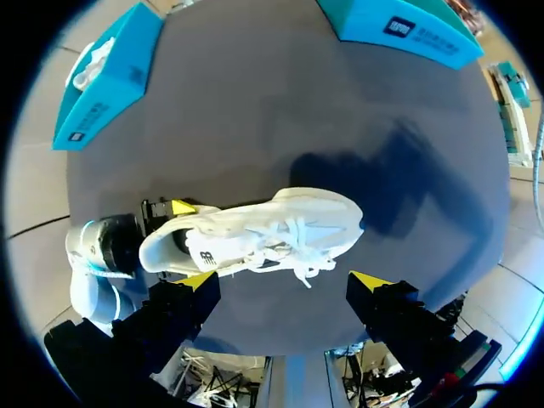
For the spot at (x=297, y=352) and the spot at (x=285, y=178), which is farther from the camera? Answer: Looks like the spot at (x=297, y=352).
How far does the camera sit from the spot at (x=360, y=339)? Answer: 30.7 cm, roughly.
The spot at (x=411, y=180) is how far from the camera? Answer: 24.8 cm, roughly.
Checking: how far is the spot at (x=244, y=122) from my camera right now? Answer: That's 24.6 cm.
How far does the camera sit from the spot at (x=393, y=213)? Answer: It's 25.9 cm away.
